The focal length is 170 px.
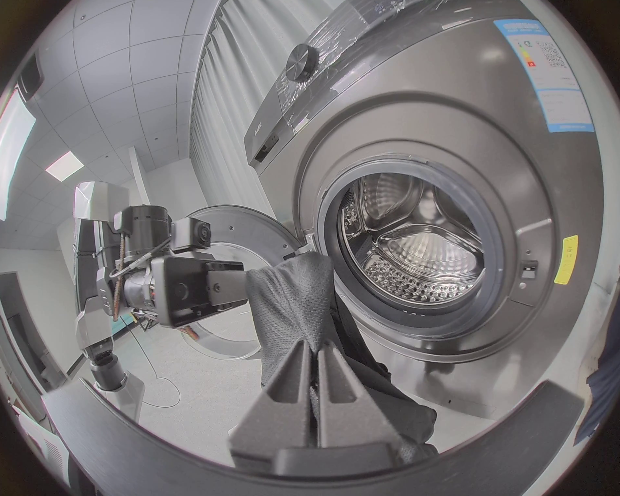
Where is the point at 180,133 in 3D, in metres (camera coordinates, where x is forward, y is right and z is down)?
(2.488, -2.618, -2.309)

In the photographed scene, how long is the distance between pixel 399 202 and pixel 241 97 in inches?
58.80

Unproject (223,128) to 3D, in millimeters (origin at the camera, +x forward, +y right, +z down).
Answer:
(1505, -959, -1323)

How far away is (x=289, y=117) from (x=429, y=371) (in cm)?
57.9

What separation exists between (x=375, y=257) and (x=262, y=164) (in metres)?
0.469

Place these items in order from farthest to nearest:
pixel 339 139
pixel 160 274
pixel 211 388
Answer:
pixel 211 388
pixel 339 139
pixel 160 274

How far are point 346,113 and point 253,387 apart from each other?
95.2 centimetres

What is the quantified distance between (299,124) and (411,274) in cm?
51.1

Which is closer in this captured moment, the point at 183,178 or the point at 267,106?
the point at 267,106

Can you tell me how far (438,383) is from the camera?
263mm

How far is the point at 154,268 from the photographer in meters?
0.093

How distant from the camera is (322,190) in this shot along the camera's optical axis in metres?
0.298

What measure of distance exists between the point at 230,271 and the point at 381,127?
0.227 m

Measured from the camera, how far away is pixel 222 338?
44.2 centimetres

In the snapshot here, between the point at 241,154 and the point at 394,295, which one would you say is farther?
the point at 241,154

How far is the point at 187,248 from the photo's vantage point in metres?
0.139

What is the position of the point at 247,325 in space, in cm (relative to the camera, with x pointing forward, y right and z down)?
(43.8, -17.6, 21.9)

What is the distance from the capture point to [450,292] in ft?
1.305

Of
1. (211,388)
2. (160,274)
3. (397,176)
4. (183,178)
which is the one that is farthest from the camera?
(183,178)

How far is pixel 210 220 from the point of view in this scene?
1.159 feet

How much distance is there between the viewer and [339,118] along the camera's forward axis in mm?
196

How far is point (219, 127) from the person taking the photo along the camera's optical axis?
61.44 inches

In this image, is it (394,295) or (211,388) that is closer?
(394,295)
